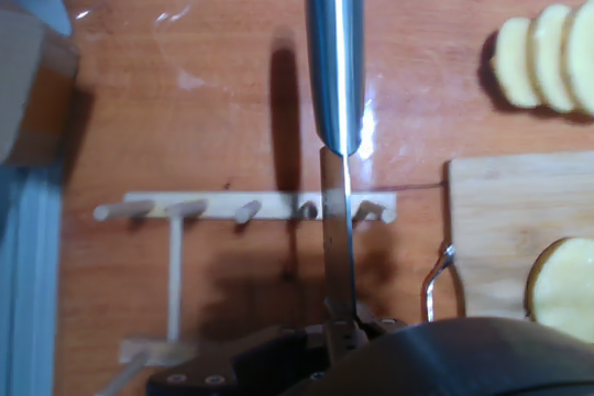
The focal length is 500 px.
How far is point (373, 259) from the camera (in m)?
0.40
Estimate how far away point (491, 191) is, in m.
0.37
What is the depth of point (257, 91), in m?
0.40
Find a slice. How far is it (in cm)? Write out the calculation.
Location: (509, 61)
Edge pixels: (493, 66), (527, 62)
Apparent size = √((527 - 493)² + (66 - 62)²) = 34 px
Real size ≈ 2.4 cm
Distance from the camera = focal length × real size / apparent size = 500 × 2.4 / 34 = 35.3 cm
